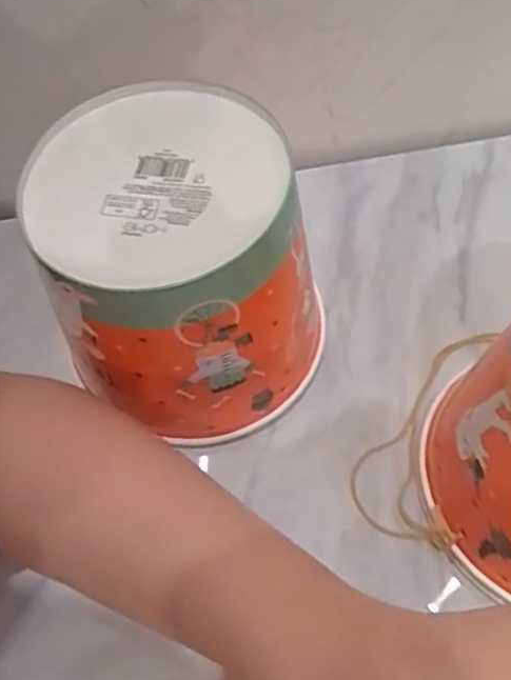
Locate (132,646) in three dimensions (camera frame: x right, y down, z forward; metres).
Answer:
(-0.062, 0.155, 0.344)

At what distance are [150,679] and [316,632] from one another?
190 mm

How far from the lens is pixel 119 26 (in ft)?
1.31

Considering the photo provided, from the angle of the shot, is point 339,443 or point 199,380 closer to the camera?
point 199,380

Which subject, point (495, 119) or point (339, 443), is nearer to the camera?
point (339, 443)

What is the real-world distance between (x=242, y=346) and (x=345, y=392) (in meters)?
0.10

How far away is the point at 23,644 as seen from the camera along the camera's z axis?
1.127 ft

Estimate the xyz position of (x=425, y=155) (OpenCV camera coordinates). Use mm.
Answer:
(128, -140, 513)

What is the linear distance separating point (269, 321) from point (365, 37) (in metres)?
0.21

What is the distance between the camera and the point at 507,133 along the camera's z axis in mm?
528

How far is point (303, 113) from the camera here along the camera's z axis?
46.9cm

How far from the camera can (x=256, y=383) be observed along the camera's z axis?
36.6cm

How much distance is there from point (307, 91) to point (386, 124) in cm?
7.3

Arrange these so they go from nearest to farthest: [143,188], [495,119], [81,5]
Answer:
1. [143,188]
2. [81,5]
3. [495,119]

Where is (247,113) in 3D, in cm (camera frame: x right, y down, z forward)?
(-0.4, -11.5, 34.0)

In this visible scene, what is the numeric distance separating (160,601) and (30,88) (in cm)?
35.0

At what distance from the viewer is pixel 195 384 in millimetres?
347

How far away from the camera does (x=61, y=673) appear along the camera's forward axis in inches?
13.28

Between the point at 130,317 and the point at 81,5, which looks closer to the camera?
the point at 130,317

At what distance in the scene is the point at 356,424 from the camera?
0.40 metres

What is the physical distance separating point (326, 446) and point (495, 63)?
29.0 cm

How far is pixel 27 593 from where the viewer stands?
1.171ft

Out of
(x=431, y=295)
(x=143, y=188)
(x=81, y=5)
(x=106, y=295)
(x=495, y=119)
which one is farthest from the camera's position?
(x=495, y=119)
